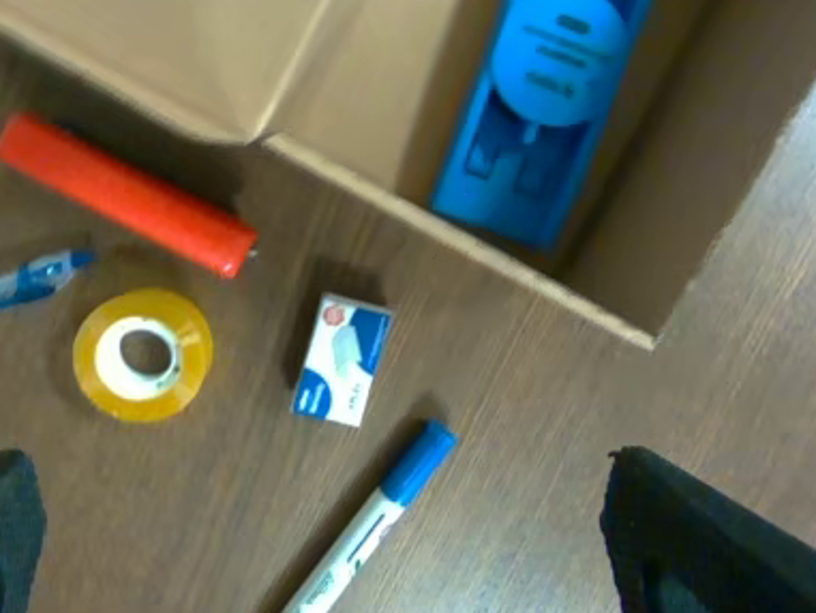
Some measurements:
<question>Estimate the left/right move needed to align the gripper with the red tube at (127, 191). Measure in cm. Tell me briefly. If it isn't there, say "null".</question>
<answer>From here, 8 cm left.</answer>
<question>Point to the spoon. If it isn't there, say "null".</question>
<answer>null</answer>
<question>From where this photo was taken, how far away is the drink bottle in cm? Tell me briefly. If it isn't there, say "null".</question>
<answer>null</answer>
